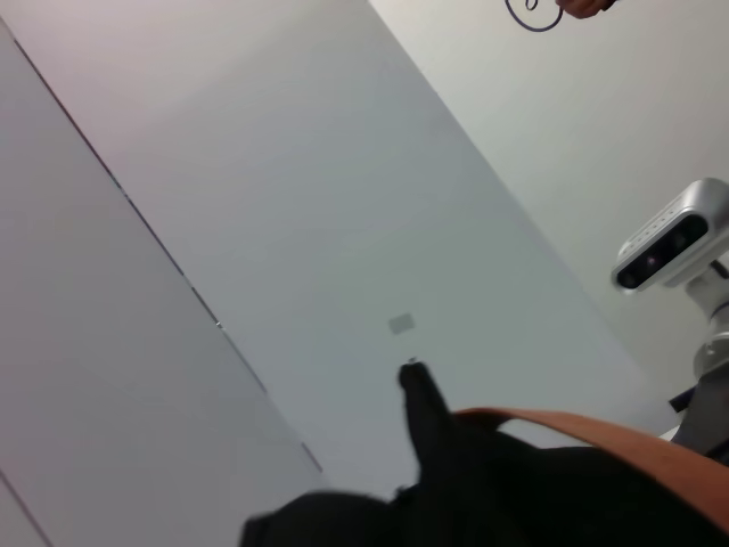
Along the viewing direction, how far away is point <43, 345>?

~0.645 meters

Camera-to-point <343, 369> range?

~0.899 meters

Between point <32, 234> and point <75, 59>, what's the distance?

~0.323 meters

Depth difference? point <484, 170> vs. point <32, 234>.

~0.143 meters

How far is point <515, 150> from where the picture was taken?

~1.704 meters

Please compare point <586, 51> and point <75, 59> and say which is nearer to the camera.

point <75, 59>

